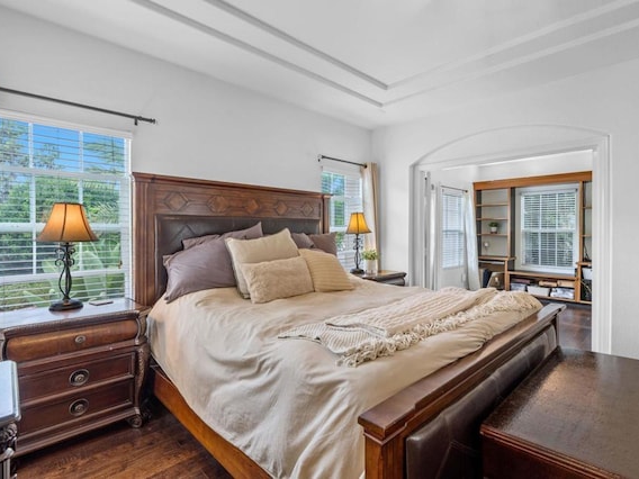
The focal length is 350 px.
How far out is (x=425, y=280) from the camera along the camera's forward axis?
4.59m

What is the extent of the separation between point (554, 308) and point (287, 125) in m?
3.01

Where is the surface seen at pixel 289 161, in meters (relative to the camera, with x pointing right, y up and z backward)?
(-0.32, 0.86, -3.90)

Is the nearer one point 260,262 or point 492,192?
point 260,262

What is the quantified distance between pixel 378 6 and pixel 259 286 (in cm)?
199

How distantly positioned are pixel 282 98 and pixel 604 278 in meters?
3.52

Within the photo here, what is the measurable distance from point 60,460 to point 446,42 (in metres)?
3.71

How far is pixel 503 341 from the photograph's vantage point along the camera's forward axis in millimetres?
1627

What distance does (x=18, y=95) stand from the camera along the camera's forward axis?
2.34 metres

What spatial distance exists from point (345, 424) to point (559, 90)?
12.0 feet

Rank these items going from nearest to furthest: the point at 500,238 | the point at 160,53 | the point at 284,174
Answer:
the point at 160,53
the point at 284,174
the point at 500,238

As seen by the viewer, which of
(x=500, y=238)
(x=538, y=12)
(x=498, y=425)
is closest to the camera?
(x=498, y=425)

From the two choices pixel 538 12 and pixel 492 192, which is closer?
pixel 538 12

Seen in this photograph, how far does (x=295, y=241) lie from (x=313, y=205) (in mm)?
714

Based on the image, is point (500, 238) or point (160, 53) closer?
point (160, 53)

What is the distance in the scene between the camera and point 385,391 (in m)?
1.15

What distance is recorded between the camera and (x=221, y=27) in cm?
250

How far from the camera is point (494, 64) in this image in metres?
2.99

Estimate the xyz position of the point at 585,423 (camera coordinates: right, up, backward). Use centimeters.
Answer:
(93, -64, -120)

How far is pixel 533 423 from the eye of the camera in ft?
3.98

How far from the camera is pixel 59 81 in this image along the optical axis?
250 cm

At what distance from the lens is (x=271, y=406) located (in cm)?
139

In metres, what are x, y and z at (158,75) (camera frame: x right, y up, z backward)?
(-1.32, 1.34, -2.94)
